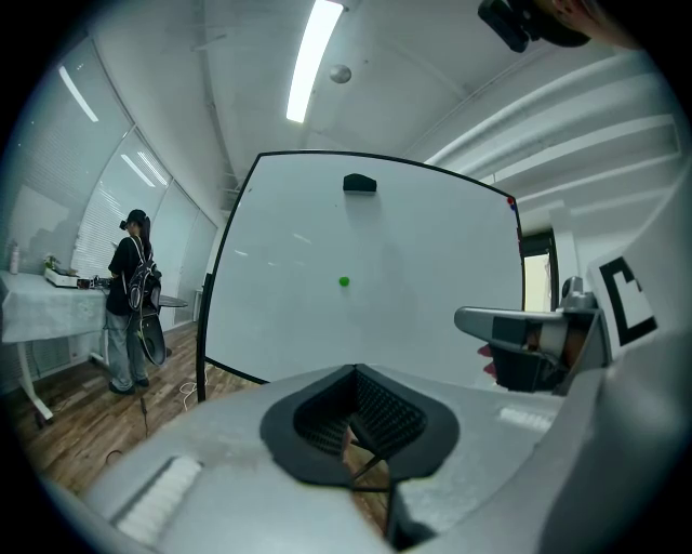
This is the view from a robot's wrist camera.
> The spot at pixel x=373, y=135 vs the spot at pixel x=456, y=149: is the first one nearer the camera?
nope
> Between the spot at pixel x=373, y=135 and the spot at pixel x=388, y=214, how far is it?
1.87 meters
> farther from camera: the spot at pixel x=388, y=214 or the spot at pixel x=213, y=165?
the spot at pixel x=213, y=165
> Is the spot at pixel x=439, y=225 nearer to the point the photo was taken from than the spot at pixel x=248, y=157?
yep
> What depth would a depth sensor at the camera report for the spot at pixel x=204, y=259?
3.04 meters
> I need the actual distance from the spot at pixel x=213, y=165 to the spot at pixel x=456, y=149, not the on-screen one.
3.59 meters
